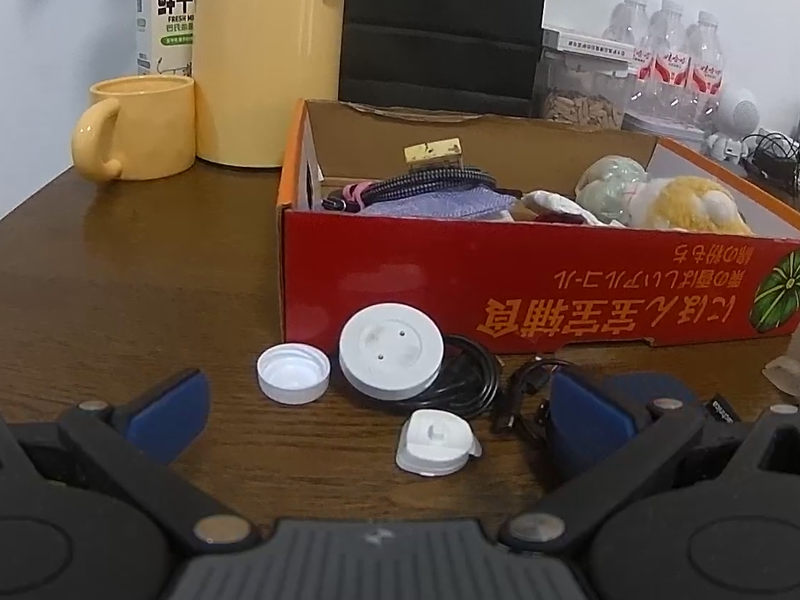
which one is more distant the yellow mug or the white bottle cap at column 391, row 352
The farther one is the yellow mug.
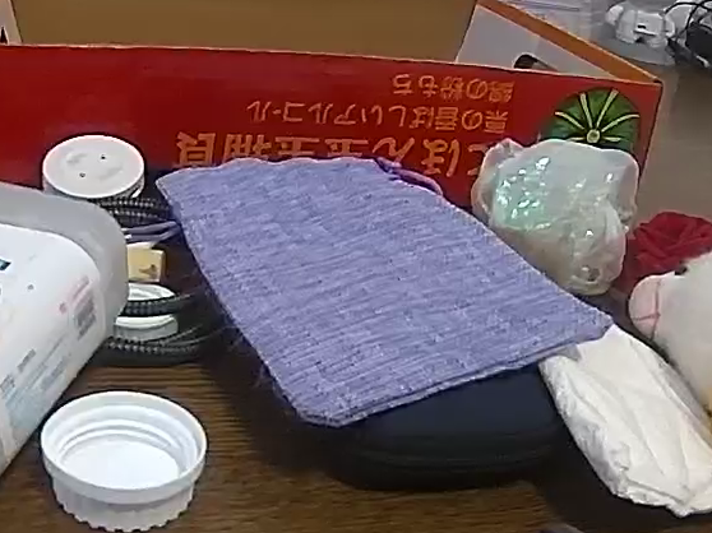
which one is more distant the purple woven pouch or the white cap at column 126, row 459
The farther one is the purple woven pouch.
